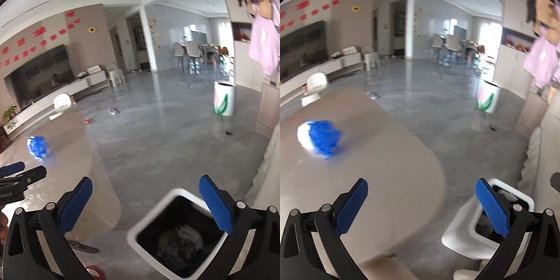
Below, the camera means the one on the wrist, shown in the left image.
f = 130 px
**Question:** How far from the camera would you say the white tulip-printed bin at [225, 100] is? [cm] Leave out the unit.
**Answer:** 96.8

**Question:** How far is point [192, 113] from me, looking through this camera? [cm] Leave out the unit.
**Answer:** 119.1

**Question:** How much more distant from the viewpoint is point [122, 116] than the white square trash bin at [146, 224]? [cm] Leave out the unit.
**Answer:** 116.4

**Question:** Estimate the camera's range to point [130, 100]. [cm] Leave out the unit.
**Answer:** 182.8

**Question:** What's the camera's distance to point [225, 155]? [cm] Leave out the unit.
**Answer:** 70.2

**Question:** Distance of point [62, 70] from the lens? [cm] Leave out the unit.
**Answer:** 216.7

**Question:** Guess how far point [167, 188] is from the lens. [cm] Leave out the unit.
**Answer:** 64.0

